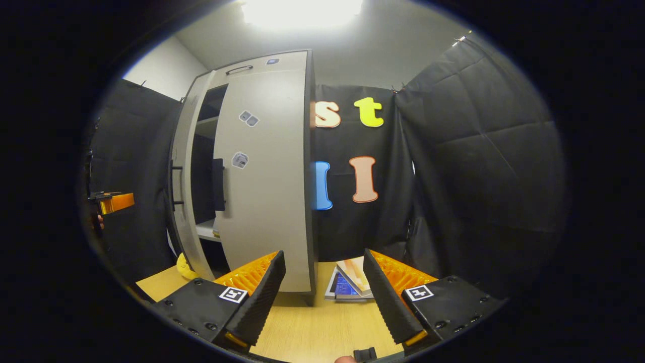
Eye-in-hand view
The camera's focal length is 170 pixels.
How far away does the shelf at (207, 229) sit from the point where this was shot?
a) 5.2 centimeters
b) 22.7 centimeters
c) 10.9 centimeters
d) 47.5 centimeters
d
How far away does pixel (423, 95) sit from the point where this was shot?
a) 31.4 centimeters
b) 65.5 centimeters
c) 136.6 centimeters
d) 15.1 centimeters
b
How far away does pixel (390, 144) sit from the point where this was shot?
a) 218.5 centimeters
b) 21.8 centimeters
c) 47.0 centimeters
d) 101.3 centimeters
d
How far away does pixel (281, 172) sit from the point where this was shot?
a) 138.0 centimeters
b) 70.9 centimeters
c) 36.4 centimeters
c
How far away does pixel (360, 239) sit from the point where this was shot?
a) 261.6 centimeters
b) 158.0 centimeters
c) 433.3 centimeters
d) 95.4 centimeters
d
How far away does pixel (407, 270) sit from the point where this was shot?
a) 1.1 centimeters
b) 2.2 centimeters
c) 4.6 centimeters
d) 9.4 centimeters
d
